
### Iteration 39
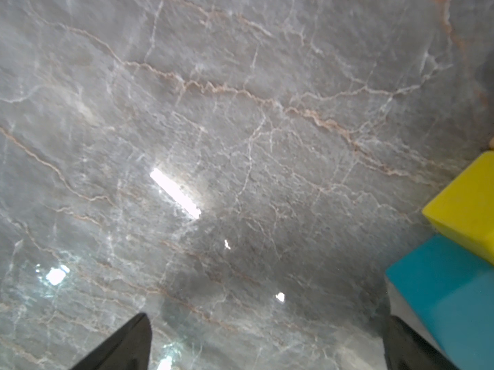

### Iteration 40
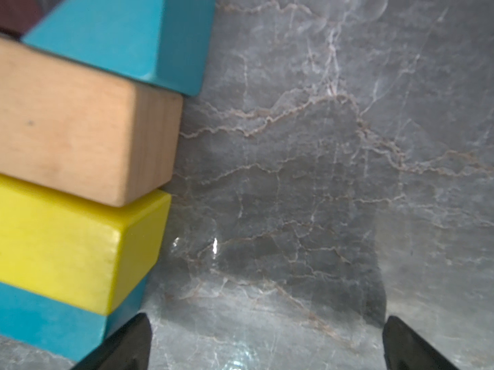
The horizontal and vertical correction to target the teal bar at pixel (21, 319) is 8 cm to the left and 2 cm up.
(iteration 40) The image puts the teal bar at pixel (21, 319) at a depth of 7 cm.
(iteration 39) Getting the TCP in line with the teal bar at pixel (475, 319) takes 6 cm to the right and 3 cm up.
